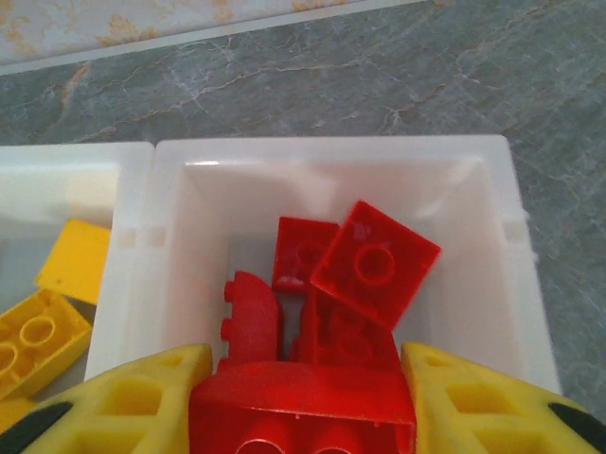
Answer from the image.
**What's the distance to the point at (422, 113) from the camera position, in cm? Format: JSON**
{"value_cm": 22}

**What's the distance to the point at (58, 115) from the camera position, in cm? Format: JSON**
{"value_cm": 23}

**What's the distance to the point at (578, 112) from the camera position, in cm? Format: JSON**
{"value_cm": 22}

